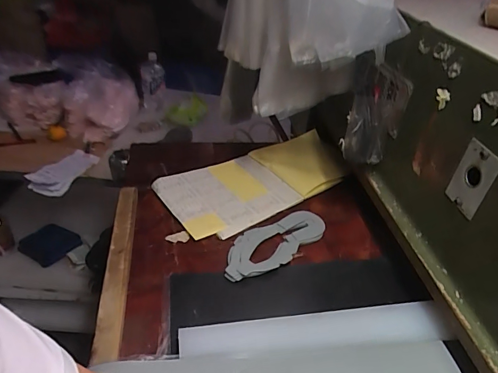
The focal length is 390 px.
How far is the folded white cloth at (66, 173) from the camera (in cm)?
113.3
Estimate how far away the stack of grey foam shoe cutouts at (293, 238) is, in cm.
70.2
